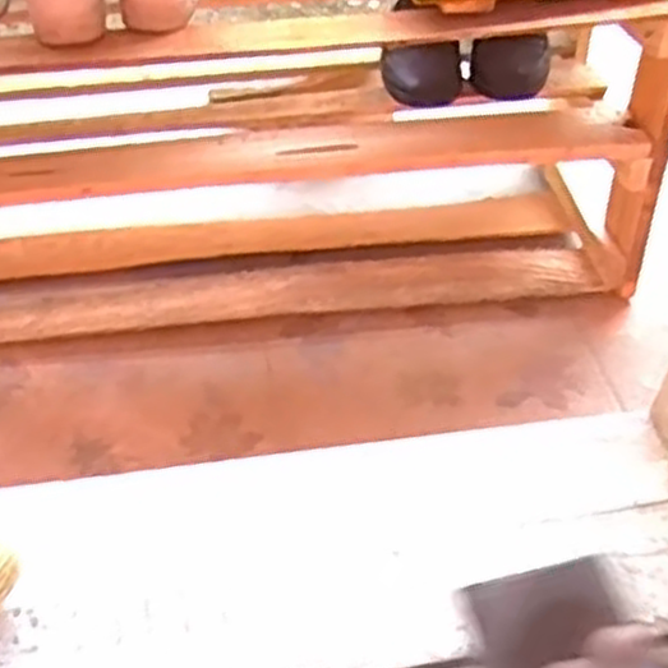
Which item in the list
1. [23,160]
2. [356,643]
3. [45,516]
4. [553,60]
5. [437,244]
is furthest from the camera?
[437,244]

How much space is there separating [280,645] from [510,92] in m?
1.044

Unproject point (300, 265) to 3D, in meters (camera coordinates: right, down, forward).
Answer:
(-0.045, -0.093, 1.314)

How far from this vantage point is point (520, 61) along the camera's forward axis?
4.034 ft

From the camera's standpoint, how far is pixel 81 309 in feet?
4.040

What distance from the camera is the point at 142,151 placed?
113.2 centimetres

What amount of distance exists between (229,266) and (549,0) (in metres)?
0.529

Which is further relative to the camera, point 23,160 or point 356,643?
point 23,160

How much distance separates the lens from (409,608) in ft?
0.989

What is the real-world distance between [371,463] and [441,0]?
780 millimetres

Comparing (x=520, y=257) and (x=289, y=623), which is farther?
(x=520, y=257)

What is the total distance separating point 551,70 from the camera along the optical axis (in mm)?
1253

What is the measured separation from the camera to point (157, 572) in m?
0.309

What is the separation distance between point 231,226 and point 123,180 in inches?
13.38

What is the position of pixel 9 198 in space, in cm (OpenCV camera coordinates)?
(-35.9, -15.0, 106.1)

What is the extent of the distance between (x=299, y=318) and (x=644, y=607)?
3.132ft

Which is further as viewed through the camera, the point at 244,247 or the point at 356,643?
the point at 244,247

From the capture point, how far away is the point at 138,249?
1.358 m

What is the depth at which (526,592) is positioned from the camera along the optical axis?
0.958 ft

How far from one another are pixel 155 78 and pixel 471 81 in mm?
404

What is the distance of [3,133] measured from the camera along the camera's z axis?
122.3cm

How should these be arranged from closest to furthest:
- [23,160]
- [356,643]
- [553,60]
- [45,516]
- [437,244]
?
[356,643], [45,516], [23,160], [553,60], [437,244]

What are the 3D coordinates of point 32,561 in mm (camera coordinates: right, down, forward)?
(-98, 74, 312)
